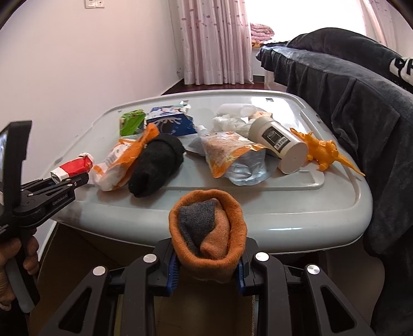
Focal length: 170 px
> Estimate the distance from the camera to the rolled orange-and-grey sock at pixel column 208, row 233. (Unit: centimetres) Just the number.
8.8
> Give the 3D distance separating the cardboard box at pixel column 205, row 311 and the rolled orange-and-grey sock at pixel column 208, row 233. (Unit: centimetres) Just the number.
41.2
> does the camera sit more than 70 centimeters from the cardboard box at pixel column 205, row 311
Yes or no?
no
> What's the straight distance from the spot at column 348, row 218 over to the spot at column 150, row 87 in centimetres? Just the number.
154.2
